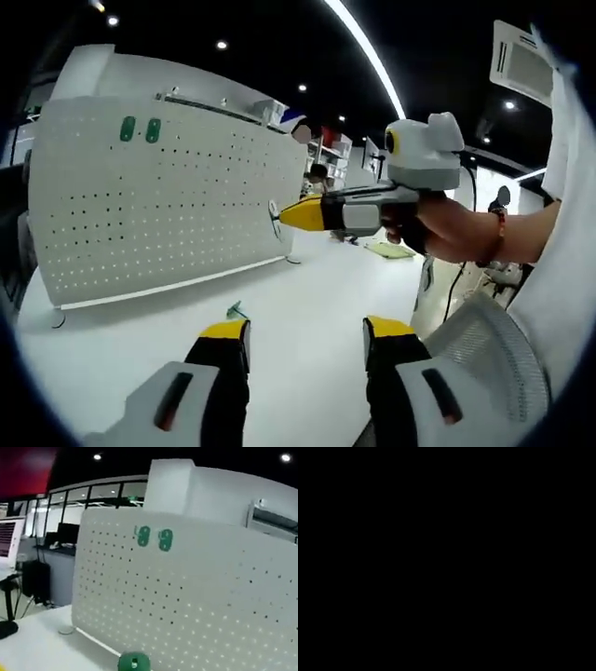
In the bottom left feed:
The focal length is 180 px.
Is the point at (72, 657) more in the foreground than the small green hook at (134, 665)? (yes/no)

No

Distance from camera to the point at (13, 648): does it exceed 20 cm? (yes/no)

Yes

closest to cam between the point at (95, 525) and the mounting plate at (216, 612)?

Weighing the point at (95, 525) against the mounting plate at (216, 612) for camera distance, the nearer is the mounting plate at (216, 612).

